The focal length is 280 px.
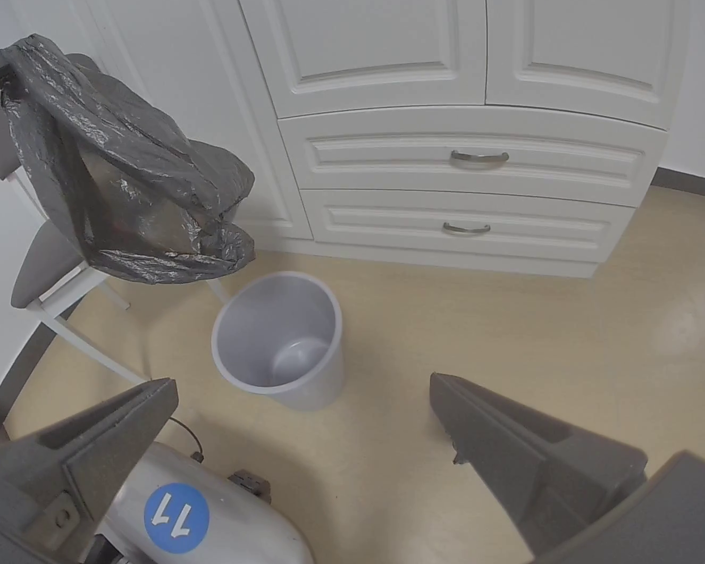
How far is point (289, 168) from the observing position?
1.940 ft

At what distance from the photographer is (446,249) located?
0.706 meters

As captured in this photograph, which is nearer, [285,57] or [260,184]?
[285,57]

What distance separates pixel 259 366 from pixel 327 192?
0.434m

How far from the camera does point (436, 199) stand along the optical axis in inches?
23.10

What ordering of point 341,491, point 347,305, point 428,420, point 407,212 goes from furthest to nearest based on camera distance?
1. point 347,305
2. point 407,212
3. point 428,420
4. point 341,491

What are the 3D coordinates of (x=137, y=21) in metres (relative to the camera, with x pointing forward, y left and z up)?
(0.300, 0.427, 0.543)

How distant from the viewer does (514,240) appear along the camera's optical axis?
630 millimetres

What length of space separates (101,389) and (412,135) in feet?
3.567

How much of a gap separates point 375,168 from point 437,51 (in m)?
0.260

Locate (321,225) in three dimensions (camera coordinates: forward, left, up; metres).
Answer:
(0.733, 0.080, 0.152)

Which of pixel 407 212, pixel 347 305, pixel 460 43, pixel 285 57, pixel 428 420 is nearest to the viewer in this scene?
pixel 460 43

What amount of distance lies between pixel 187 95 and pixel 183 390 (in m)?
0.740

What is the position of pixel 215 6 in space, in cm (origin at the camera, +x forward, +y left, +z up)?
(29.9, 22.2, 48.9)

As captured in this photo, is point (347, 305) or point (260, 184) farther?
point (347, 305)

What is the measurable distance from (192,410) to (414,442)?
517mm

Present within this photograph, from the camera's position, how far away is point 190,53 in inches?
14.73

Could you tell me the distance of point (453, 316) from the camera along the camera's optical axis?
687 millimetres

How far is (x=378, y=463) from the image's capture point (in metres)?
0.507

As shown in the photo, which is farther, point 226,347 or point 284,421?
point 284,421

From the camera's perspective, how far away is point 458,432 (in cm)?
8.6

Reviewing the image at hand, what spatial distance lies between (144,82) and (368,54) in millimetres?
536

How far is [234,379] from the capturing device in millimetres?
392
